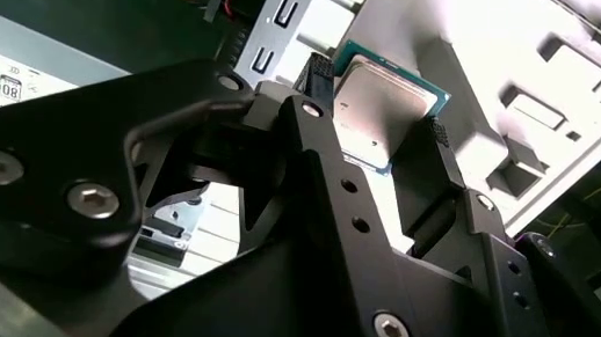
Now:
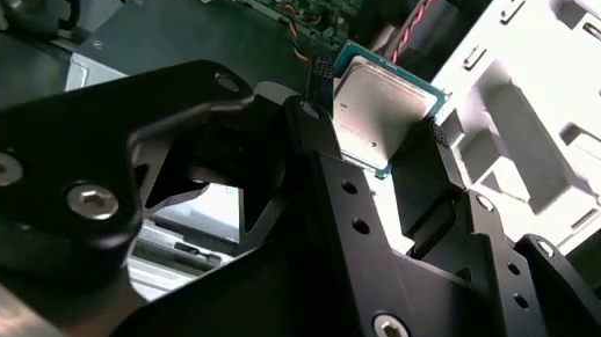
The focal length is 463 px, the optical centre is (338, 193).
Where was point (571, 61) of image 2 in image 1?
[503, 13]
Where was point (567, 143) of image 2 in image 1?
[506, 104]
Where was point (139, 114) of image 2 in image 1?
on the gripper
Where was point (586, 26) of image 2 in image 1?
out of view
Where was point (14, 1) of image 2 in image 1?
out of view
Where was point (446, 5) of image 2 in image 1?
out of view
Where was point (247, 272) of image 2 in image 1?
on the gripper
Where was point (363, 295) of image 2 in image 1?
on the gripper
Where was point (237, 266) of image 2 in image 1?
on the gripper
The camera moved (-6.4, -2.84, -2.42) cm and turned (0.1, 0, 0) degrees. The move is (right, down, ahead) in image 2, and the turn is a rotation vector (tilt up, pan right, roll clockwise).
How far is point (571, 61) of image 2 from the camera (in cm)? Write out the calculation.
Same point in image 1: (503, 13)
Lens distortion: small
Without the rotation = (503, 13) rotated by (-0.1, 0, 0) degrees = (503, 14)
Disparity in x = 503 - 571 = -68 px
Pixels from centre = 503 - 338 = 165 px
Depth = (focal length · move right - pixels from centre · move ahead) / disparity = (463 · (-6.4) - 165 · (-2.42)) / (-68) = (-2963.2 - (-399.3)) / (-68) = -2563.9 / (-68) = 37.7 cm
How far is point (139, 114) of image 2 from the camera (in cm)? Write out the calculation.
Same point in image 1: it moves with the camera, so can't triangulate
Depth ≈ 8.5 cm
